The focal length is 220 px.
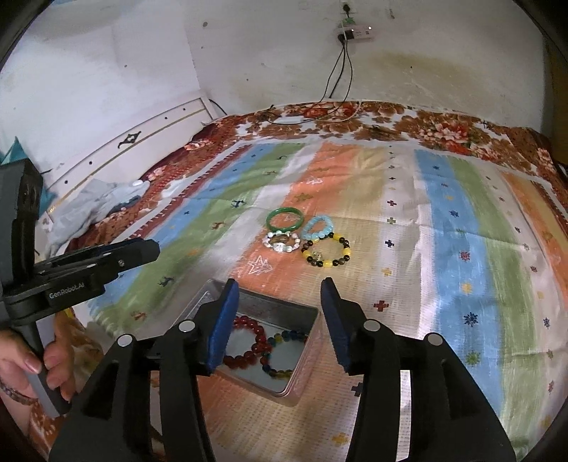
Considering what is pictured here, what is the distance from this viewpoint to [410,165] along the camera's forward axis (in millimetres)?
507

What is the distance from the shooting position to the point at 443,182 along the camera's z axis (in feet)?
1.394

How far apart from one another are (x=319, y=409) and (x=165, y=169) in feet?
3.096

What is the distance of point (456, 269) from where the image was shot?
10.11 inches

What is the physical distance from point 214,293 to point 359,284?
194mm

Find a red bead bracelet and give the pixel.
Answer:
(250, 341)

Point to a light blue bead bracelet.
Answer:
(317, 227)

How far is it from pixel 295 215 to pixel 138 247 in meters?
0.324

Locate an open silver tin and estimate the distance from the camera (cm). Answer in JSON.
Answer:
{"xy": [269, 303], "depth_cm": 22.4}

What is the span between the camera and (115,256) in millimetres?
126

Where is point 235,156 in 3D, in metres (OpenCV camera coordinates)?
(-0.178, -0.290, 0.776)

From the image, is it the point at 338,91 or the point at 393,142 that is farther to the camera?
the point at 338,91

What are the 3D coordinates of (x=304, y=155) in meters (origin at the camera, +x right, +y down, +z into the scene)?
(0.066, -0.237, 0.642)

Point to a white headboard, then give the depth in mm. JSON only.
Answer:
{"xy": [117, 152], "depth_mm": 753}

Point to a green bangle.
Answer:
(284, 219)

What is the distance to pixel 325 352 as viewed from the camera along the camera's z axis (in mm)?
221

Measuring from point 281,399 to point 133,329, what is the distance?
0.266 metres

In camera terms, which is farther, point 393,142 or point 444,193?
point 393,142

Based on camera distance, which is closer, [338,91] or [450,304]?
[450,304]

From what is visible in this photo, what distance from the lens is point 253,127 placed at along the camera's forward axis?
0.991 metres

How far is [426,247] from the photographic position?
0.300 m

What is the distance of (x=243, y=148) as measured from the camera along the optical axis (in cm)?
82.4
